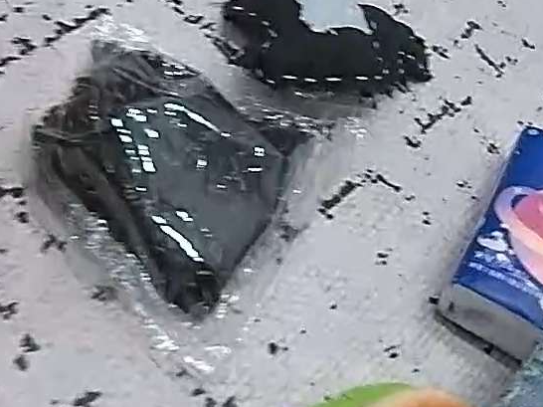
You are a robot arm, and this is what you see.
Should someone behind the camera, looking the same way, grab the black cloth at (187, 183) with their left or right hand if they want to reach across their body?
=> right
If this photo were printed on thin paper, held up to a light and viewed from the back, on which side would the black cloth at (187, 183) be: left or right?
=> right
